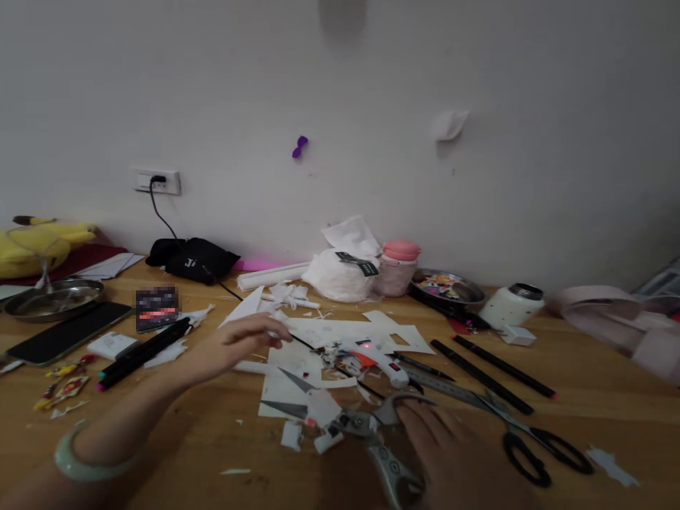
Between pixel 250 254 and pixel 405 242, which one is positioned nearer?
pixel 405 242

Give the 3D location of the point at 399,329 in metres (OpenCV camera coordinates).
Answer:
(0.115, 0.200, 0.488)

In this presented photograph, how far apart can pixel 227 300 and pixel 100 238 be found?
0.465 metres

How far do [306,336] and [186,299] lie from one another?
0.274 m

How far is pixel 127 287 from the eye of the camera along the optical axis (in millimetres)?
425

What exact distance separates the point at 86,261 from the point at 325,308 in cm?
64.0

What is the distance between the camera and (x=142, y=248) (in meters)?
0.558

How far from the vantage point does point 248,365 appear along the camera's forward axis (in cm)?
32.9

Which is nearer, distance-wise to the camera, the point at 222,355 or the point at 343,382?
the point at 222,355

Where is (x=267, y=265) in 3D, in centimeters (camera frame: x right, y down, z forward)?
(-21.2, 4.2, 62.4)

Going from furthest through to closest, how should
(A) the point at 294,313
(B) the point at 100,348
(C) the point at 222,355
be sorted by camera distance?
(A) the point at 294,313
(B) the point at 100,348
(C) the point at 222,355

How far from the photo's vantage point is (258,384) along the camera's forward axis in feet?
0.983

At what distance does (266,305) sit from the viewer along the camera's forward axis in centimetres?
43.5

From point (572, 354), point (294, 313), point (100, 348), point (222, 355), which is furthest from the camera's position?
point (572, 354)

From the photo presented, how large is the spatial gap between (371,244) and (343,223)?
105 mm

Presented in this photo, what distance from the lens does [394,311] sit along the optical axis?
1.799ft

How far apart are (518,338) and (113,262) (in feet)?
3.175

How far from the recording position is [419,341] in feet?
1.519

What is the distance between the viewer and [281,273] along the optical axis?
545 millimetres

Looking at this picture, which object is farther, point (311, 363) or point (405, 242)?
point (405, 242)

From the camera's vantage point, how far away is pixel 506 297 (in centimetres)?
53.9

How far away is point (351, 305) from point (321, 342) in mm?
149

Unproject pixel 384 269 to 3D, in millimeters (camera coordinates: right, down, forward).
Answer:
(96, 43, 542)
